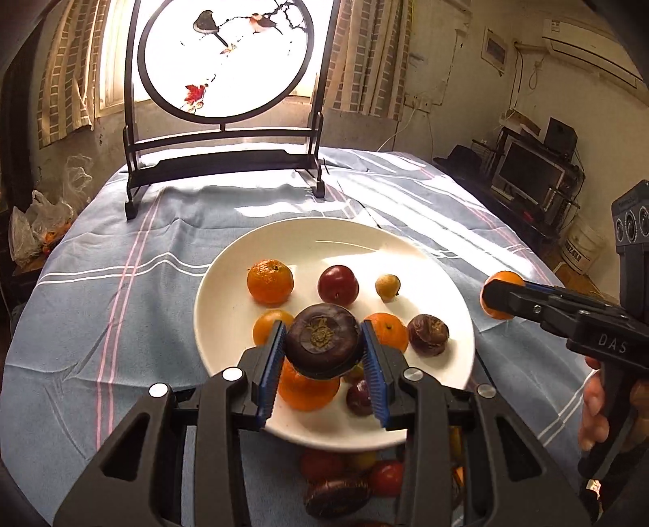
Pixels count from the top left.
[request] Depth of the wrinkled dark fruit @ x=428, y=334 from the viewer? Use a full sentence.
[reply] The distance from the camera to the wrinkled dark fruit @ x=428, y=334 is 20.2 cm.
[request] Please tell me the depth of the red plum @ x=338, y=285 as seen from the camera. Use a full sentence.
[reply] In camera coordinates, the red plum @ x=338, y=285 has a depth of 22.4 cm.
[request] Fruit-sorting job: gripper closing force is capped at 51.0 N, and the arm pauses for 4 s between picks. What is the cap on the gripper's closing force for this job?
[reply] The gripper's closing force is capped at 51.0 N.
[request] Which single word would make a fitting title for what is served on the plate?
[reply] Fruit
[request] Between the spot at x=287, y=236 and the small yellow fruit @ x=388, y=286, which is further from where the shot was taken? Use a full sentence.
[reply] Of the small yellow fruit @ x=388, y=286 and the spot at x=287, y=236, the one with the larger depth is the spot at x=287, y=236.
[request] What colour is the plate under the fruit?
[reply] White or cream
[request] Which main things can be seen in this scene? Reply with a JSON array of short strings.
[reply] ["plate", "assorted fruit", "blue cloth", "round framed decoration", "curtains", "plastic bags", "monitor", "air conditioner", "black grippers"]
